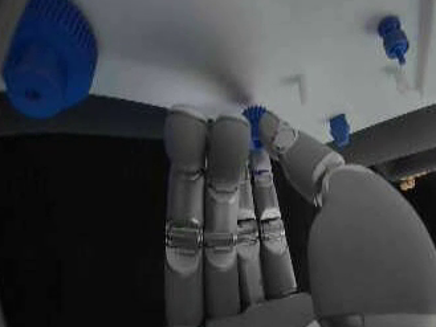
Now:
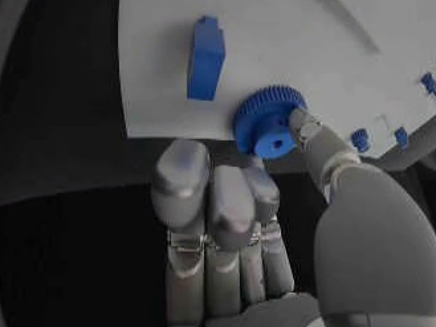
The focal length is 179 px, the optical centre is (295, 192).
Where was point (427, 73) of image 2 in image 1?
[394, 17]
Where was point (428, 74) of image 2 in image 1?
[395, 20]
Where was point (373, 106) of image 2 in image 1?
[265, 49]
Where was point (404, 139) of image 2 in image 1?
[341, 133]
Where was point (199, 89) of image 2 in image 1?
moved
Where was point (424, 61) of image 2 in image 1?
out of view
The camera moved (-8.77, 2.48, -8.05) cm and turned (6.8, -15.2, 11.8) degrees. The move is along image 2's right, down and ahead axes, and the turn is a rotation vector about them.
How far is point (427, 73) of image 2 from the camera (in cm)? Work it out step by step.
In image 1: (394, 17)
Lens distortion: too large to triangulate
Estimated depth: about 14.5 cm
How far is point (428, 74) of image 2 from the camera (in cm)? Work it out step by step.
In image 1: (395, 20)
Lens distortion: too large to triangulate
Estimated depth: about 14.5 cm
